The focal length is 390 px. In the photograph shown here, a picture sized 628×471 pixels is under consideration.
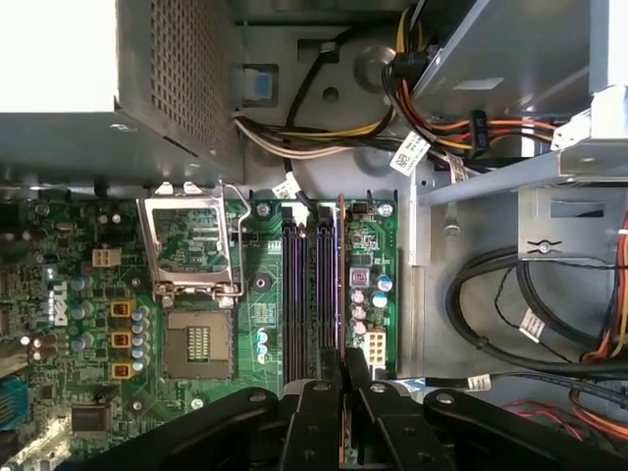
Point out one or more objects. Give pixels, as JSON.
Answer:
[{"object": "ram", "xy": [340, 285]}]

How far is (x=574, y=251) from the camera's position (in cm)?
18.7

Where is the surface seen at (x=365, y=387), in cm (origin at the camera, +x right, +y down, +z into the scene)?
(1.6, 4.5, 11.9)

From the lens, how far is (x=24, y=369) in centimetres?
23.4

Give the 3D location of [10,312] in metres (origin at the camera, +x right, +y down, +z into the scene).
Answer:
(-0.185, 0.044, 0.233)

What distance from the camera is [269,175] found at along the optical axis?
238 millimetres

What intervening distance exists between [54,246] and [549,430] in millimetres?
258

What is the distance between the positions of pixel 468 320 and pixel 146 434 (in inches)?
8.31

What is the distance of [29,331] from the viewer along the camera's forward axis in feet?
0.765

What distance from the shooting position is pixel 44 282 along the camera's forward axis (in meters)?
0.232

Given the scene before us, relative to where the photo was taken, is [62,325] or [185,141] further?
[62,325]

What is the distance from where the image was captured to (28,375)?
23.4cm

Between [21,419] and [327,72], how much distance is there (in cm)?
28.2

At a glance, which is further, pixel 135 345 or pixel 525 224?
pixel 135 345

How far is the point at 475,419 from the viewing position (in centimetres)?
9.4

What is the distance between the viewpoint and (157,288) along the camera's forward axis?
8.95 inches
